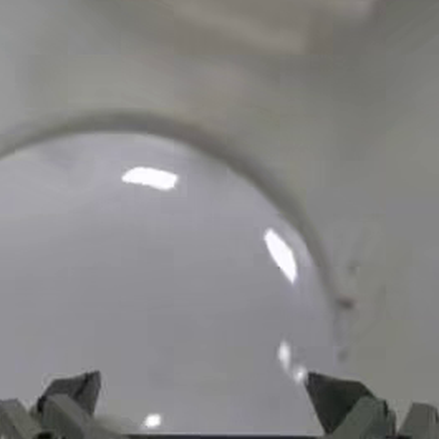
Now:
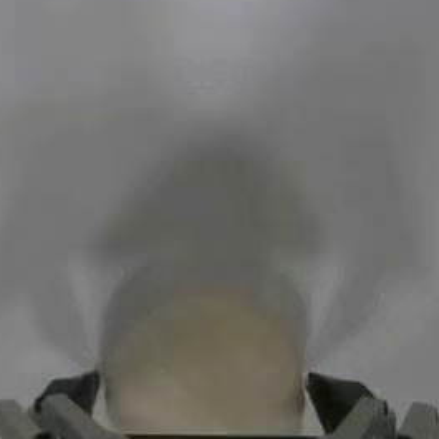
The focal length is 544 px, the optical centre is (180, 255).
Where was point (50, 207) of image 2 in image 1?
[21, 360]
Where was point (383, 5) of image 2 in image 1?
[241, 266]
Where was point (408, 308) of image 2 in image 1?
out of view
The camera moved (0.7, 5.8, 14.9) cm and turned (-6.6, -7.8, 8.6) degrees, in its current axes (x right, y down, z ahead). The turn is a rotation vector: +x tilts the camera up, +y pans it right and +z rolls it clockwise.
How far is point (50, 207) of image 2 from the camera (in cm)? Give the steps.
In image 1: (21, 360)
Lens distortion: small
Corrected for the turn = (21, 360) rotated by (6.6, 7.8, -8.6) degrees = (113, 310)
Parallax in y = 310 - 207 = 103 px
Pixels from centre = 310 - 255 = 55 px
Depth = (focal length * move down - pixels from centre * move ahead) / parallax = (544 * 5.8 - 55 * 14.9) / 103 = (3155.2 - 819.5) / 103 = 2335.7 / 103 = 22.7 cm
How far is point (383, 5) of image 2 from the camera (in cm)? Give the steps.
In image 1: (241, 266)
Lens distortion: small
Corrected for the turn = (241, 266) rotated by (6.6, 7.8, -8.6) degrees = (314, 188)
Parallax in y = 188 - 5 = 183 px
Pixels from centre = 188 - 255 = -67 px
Depth = (focal length * move down - pixels from centre * move ahead) / parallax = (544 * 5.8 - (-67) * 14.9) / 183 = (3155.2 - (-998.3)) / 183 = 4153.5 / 183 = 22.7 cm
